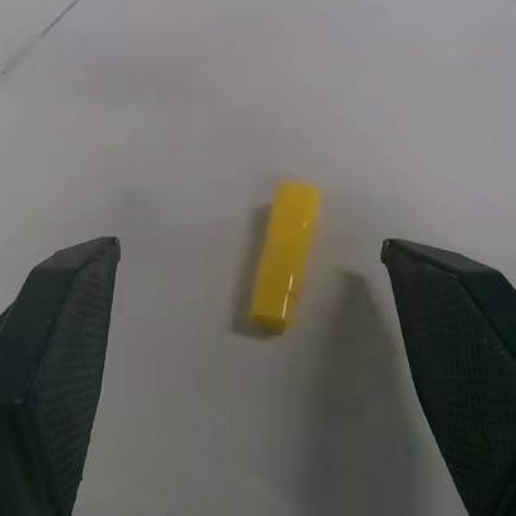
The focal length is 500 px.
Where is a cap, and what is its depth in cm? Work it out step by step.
Pixel: (285, 255)
Opposite edges: (264, 331), (301, 183)
Size in pixels = sqrt((301 - 264)^2 + (331 - 183)^2) = 153 px
Physical size ≈ 3.6 cm
Distance from the camera = focal length * physical size / size in pixels = 500 * 3.6 / 153 = 11.8 cm
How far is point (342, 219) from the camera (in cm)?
12.2
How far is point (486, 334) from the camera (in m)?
0.065
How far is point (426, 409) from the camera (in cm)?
8.1
